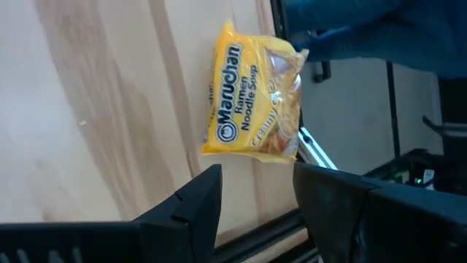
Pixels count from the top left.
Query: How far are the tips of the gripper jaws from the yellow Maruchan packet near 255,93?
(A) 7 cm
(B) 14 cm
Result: B
